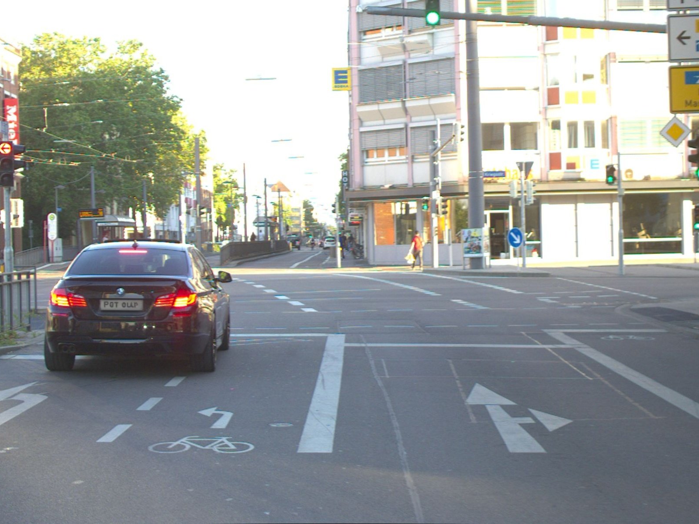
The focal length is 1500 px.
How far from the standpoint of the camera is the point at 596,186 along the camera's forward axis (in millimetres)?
69220

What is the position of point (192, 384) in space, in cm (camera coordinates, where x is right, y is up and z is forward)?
(-163, -126, 1554)

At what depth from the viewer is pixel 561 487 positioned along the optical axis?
377 inches

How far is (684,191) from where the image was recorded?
231ft

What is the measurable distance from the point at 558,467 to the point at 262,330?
13.5 m

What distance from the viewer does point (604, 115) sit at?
6976 cm

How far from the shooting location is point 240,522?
8.40 meters

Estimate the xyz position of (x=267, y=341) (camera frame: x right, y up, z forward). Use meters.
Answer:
(-1.18, -1.13, 21.37)

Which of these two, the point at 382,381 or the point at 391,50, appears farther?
the point at 391,50

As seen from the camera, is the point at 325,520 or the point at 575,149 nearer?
the point at 325,520

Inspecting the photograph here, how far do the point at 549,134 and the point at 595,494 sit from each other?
6177 cm

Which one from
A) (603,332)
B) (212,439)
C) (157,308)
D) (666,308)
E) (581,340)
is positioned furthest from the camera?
(666,308)

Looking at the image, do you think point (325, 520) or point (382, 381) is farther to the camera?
point (382, 381)

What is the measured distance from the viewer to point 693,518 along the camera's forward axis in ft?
28.2

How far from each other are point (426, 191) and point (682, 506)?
6203cm

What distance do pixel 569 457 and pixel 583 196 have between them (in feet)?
198

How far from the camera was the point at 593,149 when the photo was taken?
69.8 m

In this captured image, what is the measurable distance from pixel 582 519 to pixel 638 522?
33cm

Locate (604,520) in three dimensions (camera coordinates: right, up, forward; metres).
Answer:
(1.44, -1.45, 8.48)

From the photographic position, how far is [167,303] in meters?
15.8

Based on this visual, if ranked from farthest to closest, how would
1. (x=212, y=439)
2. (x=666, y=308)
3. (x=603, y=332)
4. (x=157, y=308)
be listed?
1. (x=666, y=308)
2. (x=603, y=332)
3. (x=157, y=308)
4. (x=212, y=439)

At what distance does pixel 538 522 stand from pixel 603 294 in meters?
26.8

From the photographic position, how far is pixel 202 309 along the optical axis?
15974mm
